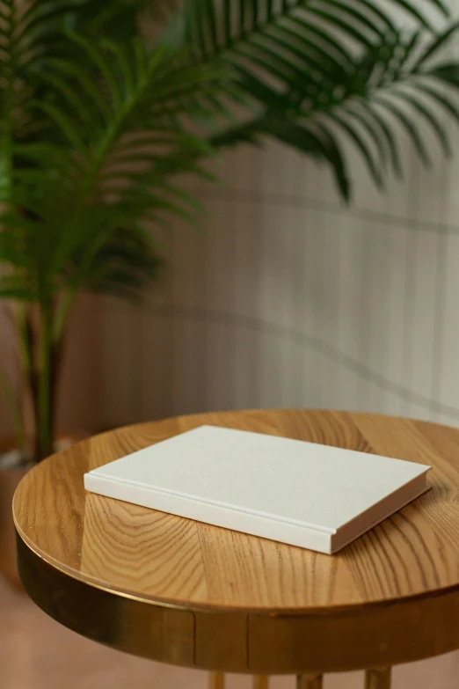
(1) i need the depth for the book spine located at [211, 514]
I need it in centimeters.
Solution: ~100.4 centimetres
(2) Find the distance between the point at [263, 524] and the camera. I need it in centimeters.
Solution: ~97.6 centimetres
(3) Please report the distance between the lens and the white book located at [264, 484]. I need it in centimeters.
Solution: ~104.5 centimetres
